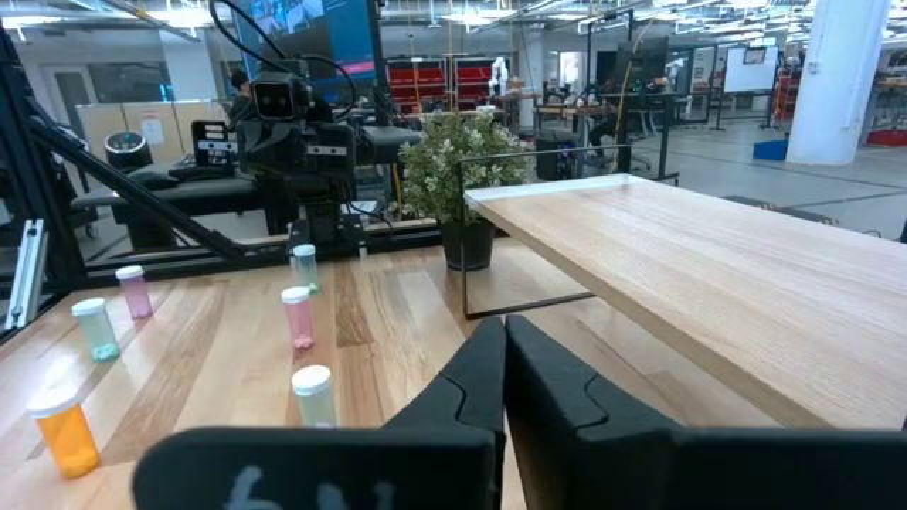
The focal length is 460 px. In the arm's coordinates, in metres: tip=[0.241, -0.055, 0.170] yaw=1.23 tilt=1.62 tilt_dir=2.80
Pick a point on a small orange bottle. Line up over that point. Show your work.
Small orange bottle: at (54, 410)
Spot straight below the gripper: below the image
Error right in the image ≈ -0.301 m
Error up in the image ≈ 0.168 m
Image right, in the arm's axes = (cos(yaw), sin(yaw)) = (cos(1.23), sin(1.23)) = (0.334, 0.942)
Image up, in the arm's axes = (-sin(yaw), cos(yaw)) = (-0.942, 0.334)
Move = error right × image right + error up × image up = -0.301 × (0.334, 0.942) + 0.168 × (-0.942, 0.334) = (-0.259, -0.227) m
Goal = tip + move = (0.241, -0.055) + (-0.259, -0.227) = (-0.018, -0.282) m
Length of the move = √((-0.259)² + (-0.227)²) = 0.344 m
Lined up before the move (within 0.02 m)? 0.344 ≥ 0.02, so no
